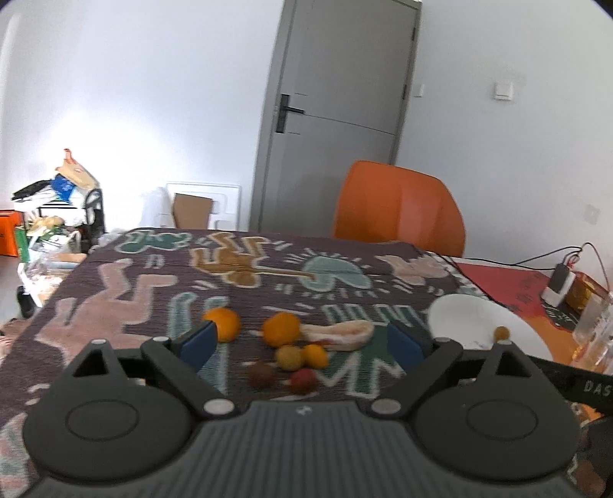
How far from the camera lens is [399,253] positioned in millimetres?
574

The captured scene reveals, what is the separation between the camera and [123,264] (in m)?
0.365

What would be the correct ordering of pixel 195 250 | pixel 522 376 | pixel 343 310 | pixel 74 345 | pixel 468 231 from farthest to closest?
pixel 468 231 → pixel 195 250 → pixel 343 310 → pixel 74 345 → pixel 522 376

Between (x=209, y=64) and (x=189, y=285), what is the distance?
1.507m

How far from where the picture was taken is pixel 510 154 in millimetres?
842

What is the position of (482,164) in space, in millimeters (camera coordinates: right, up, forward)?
(771, 396, 1006)

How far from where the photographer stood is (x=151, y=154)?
144.6 centimetres

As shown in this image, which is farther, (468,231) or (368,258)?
(468,231)

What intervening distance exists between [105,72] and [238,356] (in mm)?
1873

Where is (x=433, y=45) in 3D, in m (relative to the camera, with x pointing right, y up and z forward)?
(0.776, 1.254, 1.217)

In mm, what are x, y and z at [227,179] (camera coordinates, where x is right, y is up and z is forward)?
(-447, 454, 1611)

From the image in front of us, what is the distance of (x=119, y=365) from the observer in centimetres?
7.0

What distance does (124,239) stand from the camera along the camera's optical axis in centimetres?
43.2

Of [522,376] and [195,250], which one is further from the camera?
[195,250]

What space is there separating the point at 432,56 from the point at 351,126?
704mm

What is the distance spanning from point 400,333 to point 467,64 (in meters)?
1.517

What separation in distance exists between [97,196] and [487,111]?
7.072ft

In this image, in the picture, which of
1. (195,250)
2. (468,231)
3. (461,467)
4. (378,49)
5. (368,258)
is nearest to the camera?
(461,467)

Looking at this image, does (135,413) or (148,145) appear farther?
(148,145)

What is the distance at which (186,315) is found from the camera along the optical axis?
0.300 m

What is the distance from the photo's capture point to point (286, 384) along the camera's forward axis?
247 millimetres

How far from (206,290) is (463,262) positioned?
588mm

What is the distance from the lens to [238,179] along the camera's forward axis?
64.00 inches
